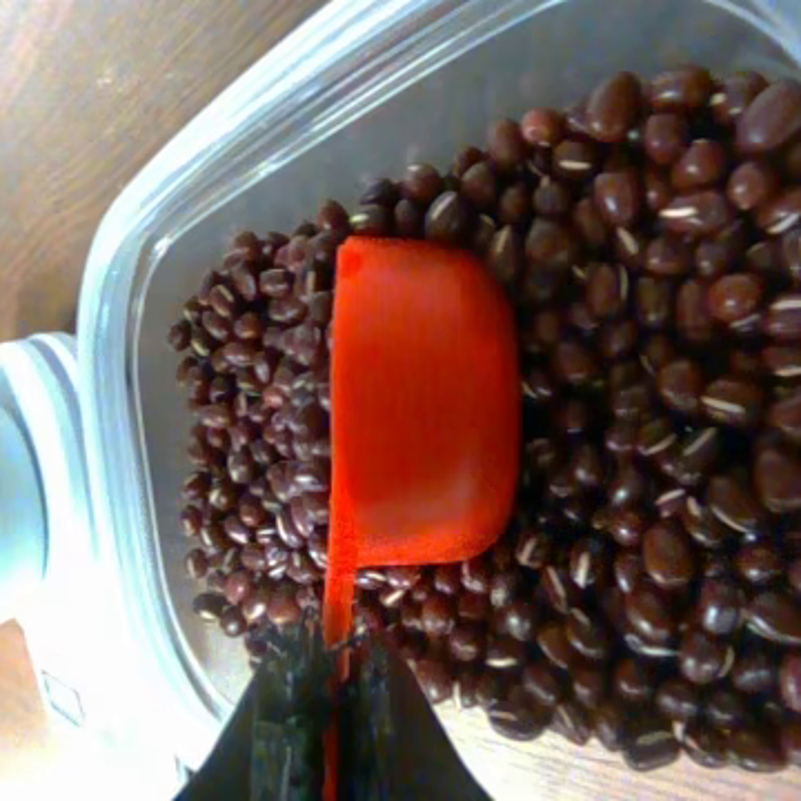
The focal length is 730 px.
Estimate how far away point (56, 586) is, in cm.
31.5
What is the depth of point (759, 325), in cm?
8.7
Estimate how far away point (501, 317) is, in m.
0.108
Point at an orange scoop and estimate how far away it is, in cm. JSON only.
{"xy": [426, 414], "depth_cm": 10.1}
